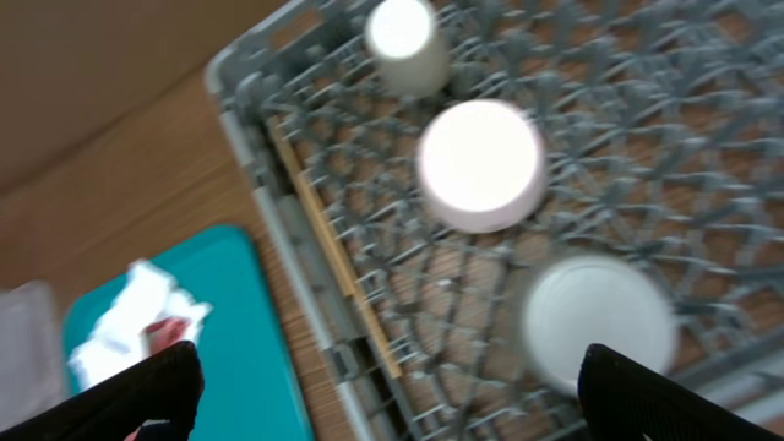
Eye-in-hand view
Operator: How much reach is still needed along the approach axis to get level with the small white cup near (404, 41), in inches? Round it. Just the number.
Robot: 12
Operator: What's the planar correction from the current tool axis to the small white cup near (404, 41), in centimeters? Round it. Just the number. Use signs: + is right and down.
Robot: [1, -7]
